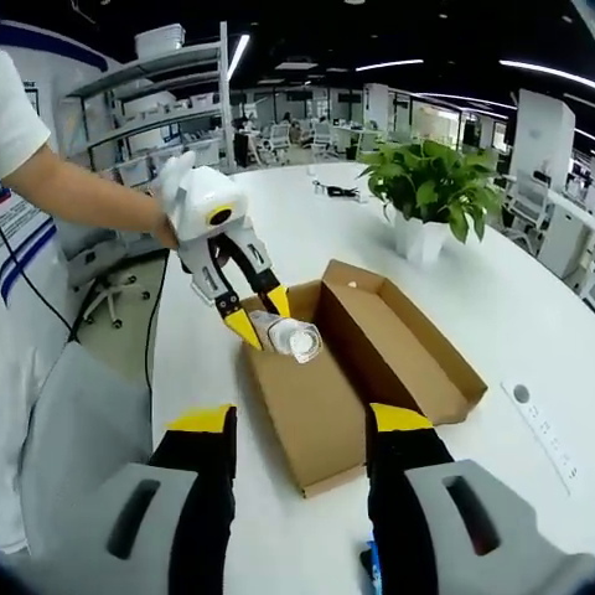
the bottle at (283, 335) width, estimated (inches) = 1.2
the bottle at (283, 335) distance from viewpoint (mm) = 220
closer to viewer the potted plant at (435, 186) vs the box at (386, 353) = box
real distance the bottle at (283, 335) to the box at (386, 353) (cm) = 17.8
